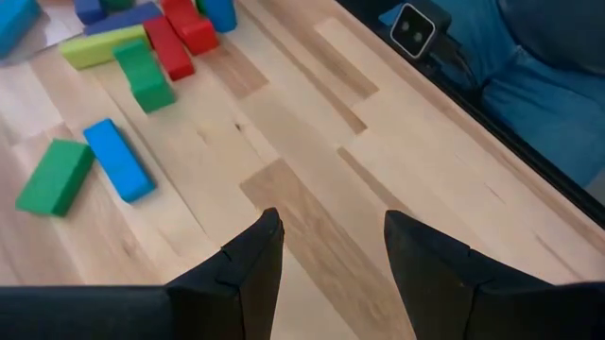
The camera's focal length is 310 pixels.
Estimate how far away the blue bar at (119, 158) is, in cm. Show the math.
Actual size ≈ 2.7 cm
Edge pixels: (103, 169), (133, 150)
Size in the image = √((133 − 103)² + (169 − 150)²) = 36 px
Distance from the camera = focal length × actual size ÷ size in the image = 310 × 2.7 ÷ 36 = 23.2 cm
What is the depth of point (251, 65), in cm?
31.8
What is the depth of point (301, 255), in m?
0.242
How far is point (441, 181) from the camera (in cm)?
28.0
